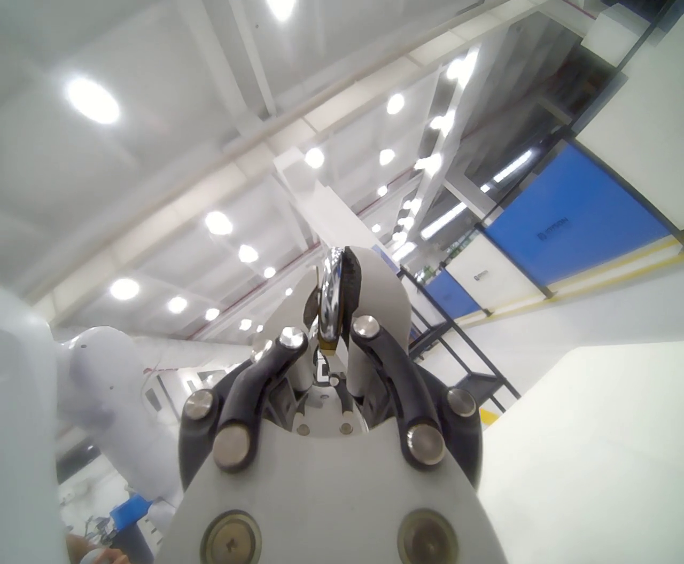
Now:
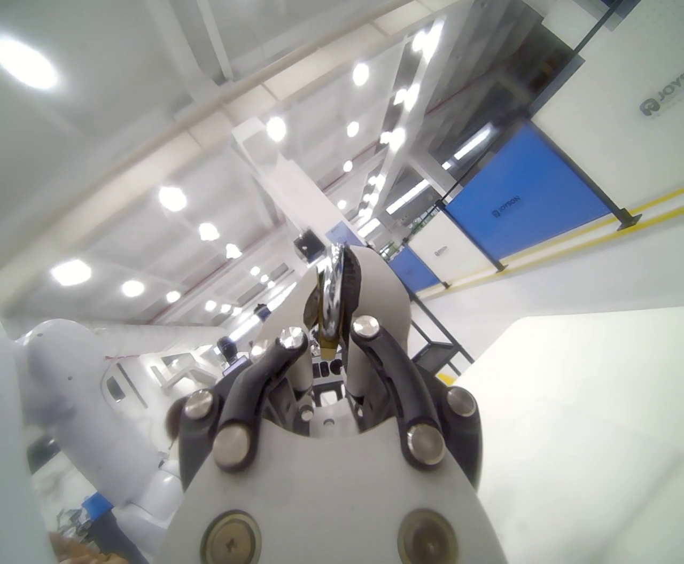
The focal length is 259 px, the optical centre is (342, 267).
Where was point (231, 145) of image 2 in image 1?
[272, 173]
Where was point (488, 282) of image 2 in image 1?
[535, 310]
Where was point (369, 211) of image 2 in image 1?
[404, 235]
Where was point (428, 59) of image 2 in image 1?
[464, 86]
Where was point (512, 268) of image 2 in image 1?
[562, 295]
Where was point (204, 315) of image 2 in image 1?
[239, 333]
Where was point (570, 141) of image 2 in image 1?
[621, 159]
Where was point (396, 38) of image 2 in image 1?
[431, 68]
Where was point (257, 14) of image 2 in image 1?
[299, 54]
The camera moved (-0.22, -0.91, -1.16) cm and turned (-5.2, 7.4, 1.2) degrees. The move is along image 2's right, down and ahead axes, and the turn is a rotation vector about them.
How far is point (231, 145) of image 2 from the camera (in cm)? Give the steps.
Same point in image 1: (272, 173)
Lens distortion: small
Without the rotation = (272, 173) rotated by (5.2, -7.4, -1.2) degrees = (229, 142)
Shift in y = 142 - 145 = -3 px, too small to triangulate
Depth by eye ~ 295.4 cm
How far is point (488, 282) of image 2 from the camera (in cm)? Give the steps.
Same point in image 1: (535, 310)
Lens distortion: small
Without the rotation = (535, 310) rotated by (5.2, -7.4, -1.2) degrees = (486, 280)
Shift in x = 486 - 488 = -2 px, too small to triangulate
Depth by eye ~ 307.2 cm
